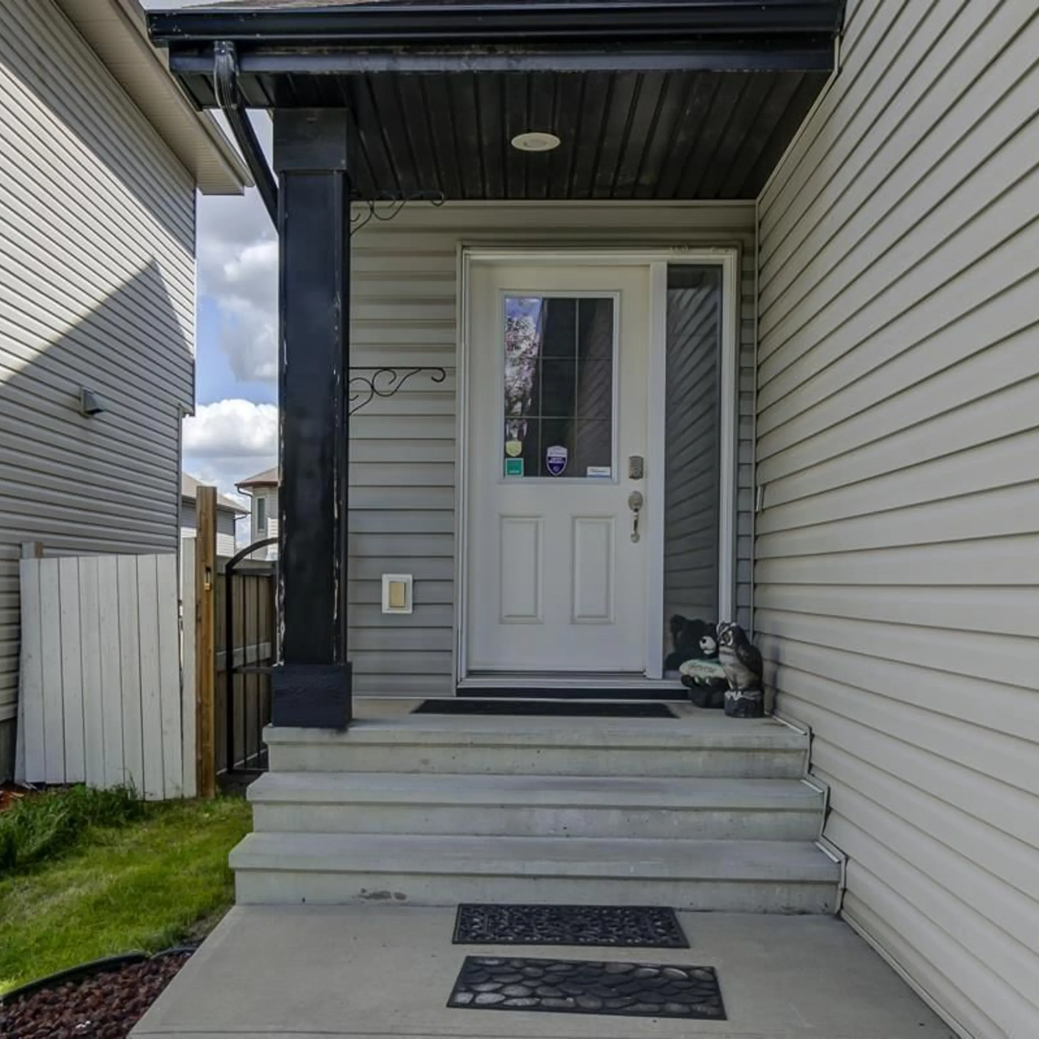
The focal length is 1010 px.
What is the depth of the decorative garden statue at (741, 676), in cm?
401.6
